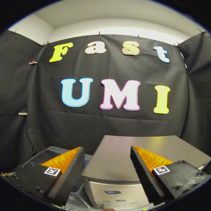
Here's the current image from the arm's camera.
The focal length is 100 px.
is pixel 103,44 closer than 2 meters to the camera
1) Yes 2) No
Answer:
1) Yes
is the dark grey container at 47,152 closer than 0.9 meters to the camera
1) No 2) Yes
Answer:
2) Yes
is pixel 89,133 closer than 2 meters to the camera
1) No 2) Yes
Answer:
2) Yes
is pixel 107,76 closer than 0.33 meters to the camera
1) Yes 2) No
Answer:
2) No
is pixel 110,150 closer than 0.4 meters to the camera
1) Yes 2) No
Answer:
1) Yes
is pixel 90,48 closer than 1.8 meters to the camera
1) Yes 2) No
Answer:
1) Yes
